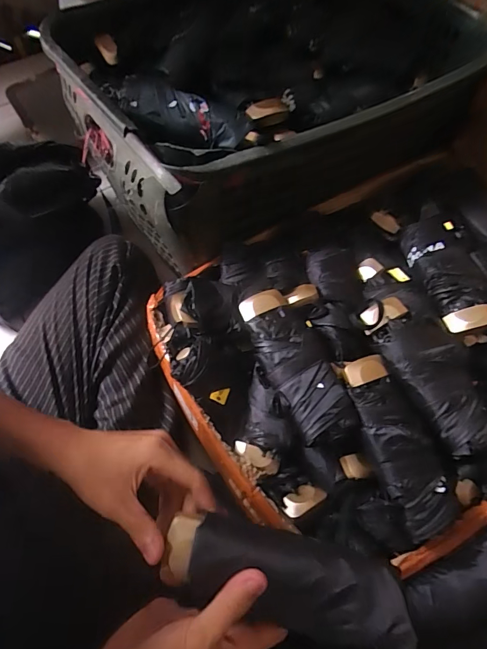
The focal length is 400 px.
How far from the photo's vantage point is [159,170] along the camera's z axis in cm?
41.4

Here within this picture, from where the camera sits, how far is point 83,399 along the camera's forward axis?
518 mm

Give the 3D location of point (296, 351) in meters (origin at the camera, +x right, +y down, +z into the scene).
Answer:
(0.054, 0.027, 0.424)

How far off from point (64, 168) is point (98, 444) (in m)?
0.455

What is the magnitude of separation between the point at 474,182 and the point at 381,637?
60.9 cm

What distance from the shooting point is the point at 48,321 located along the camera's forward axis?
0.530 meters

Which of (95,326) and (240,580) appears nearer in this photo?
(240,580)

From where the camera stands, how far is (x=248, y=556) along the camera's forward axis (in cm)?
29.0

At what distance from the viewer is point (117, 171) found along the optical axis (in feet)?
1.563

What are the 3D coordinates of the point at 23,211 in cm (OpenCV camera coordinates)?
(-31.8, -16.4, 55.8)

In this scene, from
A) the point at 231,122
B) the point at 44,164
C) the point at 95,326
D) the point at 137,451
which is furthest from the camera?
the point at 44,164

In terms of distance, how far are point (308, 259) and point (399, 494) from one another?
0.274 m

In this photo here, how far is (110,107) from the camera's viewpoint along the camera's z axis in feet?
1.418

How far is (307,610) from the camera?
0.947 feet

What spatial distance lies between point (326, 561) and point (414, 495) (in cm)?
13.3

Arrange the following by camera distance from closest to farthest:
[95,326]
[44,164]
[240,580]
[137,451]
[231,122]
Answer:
[240,580] → [137,451] → [231,122] → [95,326] → [44,164]

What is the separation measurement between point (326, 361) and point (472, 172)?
1.393 feet

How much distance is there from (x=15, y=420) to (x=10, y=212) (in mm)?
357

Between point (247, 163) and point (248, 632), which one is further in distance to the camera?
point (247, 163)

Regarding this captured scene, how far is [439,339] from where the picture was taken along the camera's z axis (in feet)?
1.441

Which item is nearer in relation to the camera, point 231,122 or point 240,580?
point 240,580

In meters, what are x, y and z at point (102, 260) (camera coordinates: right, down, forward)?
(-0.202, -0.092, 0.564)

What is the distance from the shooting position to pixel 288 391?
0.414 meters
